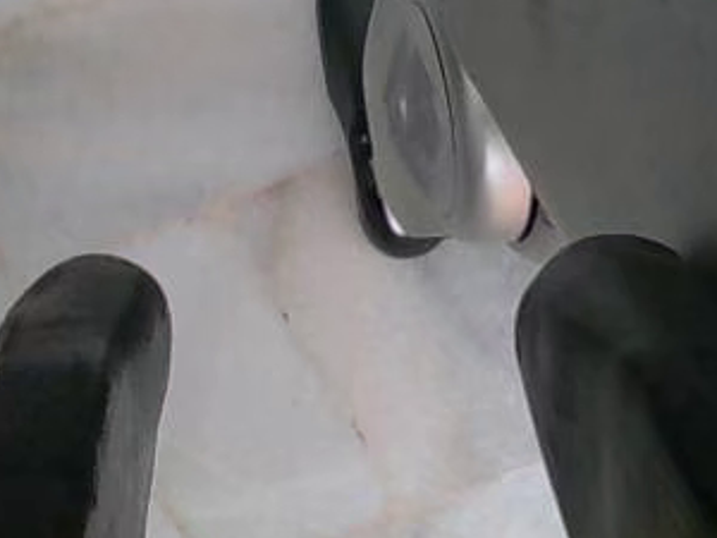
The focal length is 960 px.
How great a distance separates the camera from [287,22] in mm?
560

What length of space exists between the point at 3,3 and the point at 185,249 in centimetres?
18.3

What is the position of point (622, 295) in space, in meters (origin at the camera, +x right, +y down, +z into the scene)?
(0.023, 0.002, 0.086)

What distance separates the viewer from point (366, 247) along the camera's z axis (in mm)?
603

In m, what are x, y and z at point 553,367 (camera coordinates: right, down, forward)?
(0.018, 0.009, 0.094)

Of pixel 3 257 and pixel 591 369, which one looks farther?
pixel 3 257

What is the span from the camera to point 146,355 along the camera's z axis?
0.09 metres

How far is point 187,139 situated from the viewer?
0.58 metres

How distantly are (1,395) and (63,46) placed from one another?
1.734 feet

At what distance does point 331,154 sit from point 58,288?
1.631ft

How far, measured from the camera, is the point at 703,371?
0.254 ft

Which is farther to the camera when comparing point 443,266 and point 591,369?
point 443,266

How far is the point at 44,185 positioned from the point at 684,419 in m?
0.56

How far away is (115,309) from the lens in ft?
0.29

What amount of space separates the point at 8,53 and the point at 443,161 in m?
0.37

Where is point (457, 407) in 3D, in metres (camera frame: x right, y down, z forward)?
(0.064, 0.091, 0.637)

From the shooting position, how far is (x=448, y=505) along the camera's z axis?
660 mm

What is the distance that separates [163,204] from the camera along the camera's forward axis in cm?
59.0

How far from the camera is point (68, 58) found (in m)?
0.56

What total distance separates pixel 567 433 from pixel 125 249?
0.53 m
